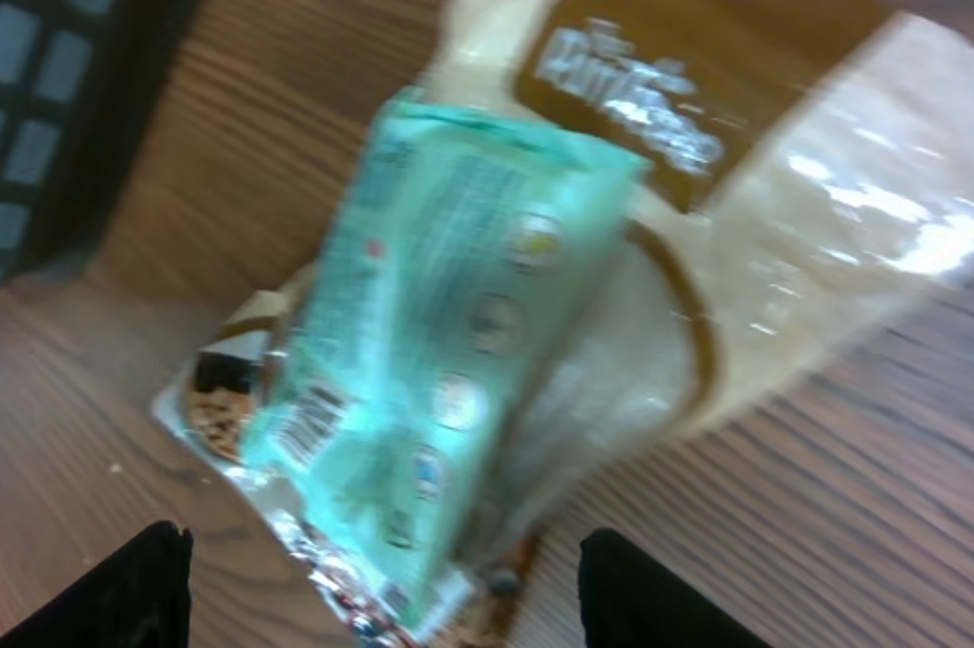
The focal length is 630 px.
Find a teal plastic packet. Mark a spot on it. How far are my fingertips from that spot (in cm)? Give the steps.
Where the fingertips would meet: pixel (400, 558), depth ≈ 9.5 cm
Teal plastic packet: pixel (477, 227), depth ≈ 14.2 cm
Forward = object depth − fingertip depth = 14.2 − 9.5 = 4.7 cm
Right of the fingertips ≈ 1.7 cm
Down from the fingertips ≈ -5.8 cm
Distance = √(forward² + right² + down²) = √(4.7² + 1.7² + (-5.8)²) = 7.7 cm
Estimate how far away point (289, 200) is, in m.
0.25
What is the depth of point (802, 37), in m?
0.14
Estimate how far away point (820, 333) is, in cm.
14.3
